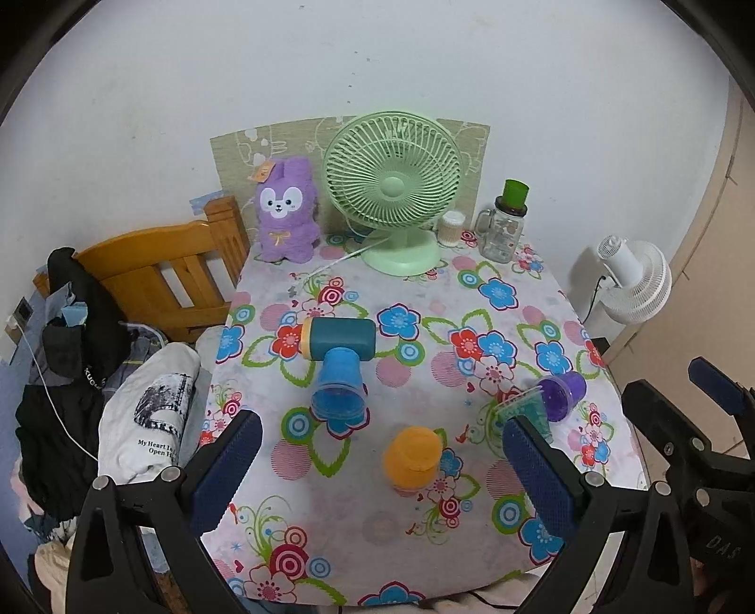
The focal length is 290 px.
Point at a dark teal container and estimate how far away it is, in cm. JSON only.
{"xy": [341, 339], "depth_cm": 41.5}
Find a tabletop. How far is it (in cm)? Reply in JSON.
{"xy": [472, 378], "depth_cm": 43.5}
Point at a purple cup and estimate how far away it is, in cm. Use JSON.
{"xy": [563, 395], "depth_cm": 33.9}
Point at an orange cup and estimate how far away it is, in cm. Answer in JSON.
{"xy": [413, 456], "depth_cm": 28.6}
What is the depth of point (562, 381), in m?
0.343
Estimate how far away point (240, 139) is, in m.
0.457
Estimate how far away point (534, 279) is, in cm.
58.9
